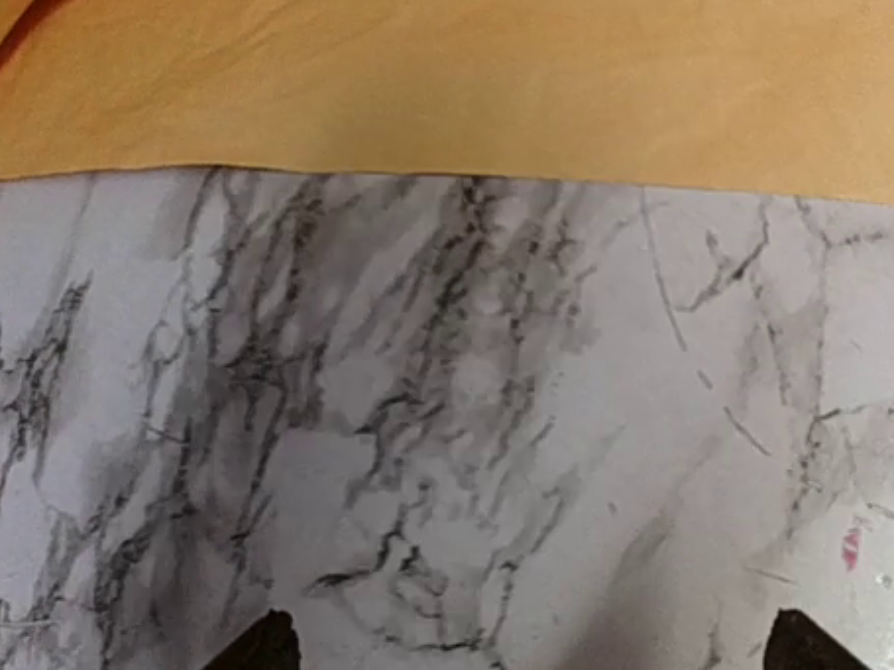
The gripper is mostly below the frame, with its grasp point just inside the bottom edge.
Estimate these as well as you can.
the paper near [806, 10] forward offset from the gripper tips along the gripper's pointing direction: 11.8 cm
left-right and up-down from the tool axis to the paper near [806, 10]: right 7.7 cm, up 9.6 cm
